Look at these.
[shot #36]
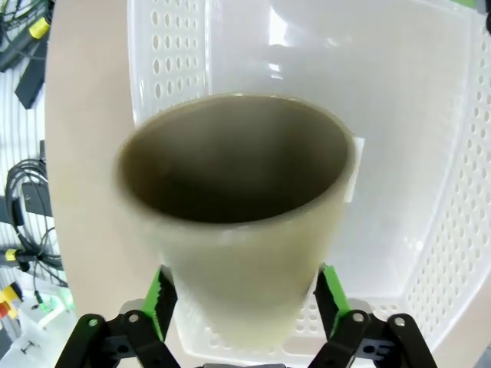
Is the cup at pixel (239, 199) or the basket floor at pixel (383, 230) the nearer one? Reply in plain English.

Depth-wise, of the cup at pixel (239, 199) and the basket floor at pixel (383, 230), the nearer is the cup.

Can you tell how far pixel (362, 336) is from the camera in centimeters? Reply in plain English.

The camera sees pixel (362, 336) at a depth of 8.2 centimeters.

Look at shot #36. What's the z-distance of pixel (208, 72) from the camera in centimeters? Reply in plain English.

In camera coordinates, pixel (208, 72) has a depth of 20.6 centimeters.

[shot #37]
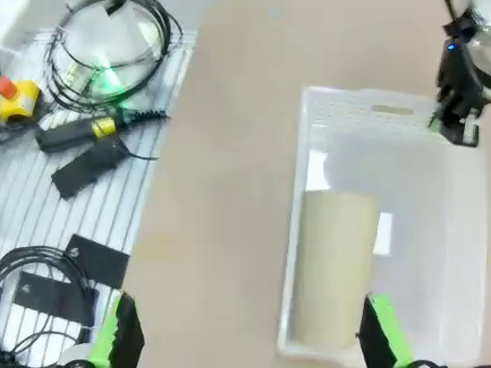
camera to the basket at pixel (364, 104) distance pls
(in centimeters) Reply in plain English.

From the look of it, the basket at pixel (364, 104) is 44.5 centimeters from the camera.

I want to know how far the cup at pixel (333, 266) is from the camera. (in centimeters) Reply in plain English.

Along the camera's viewing axis, the cup at pixel (333, 266) is 38.7 centimeters out.

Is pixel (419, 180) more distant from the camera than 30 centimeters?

Yes

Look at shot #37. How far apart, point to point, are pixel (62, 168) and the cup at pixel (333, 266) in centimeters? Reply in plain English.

The straight-line distance between pixel (62, 168) and the cup at pixel (333, 266) is 54.2 centimeters.

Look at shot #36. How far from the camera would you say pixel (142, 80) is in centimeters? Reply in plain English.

The distance from the camera to pixel (142, 80) is 11.0 centimeters.

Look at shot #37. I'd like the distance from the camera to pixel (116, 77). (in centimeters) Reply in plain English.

Pixel (116, 77) appears at a camera distance of 75.5 centimeters.

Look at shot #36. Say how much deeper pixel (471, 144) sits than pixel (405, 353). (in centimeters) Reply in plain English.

From the viewpoint, pixel (471, 144) is farther than pixel (405, 353) by approximately 9.0 centimeters.

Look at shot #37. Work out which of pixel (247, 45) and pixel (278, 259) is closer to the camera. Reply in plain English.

Of pixel (247, 45) and pixel (278, 259), the shallower in depth is pixel (278, 259).

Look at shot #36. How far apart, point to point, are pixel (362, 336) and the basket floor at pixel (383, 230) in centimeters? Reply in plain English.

The Euclidean distance from pixel (362, 336) to the basket floor at pixel (383, 230) measures 16.3 centimeters.

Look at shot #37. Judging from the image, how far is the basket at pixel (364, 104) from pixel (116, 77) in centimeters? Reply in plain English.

The distance of the basket at pixel (364, 104) from pixel (116, 77) is about 50.9 centimeters.

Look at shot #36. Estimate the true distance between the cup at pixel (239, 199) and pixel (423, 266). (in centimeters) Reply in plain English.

As the crow flies, the cup at pixel (239, 199) to pixel (423, 266) is 19.6 centimeters.

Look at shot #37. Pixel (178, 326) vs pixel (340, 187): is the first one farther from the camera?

No

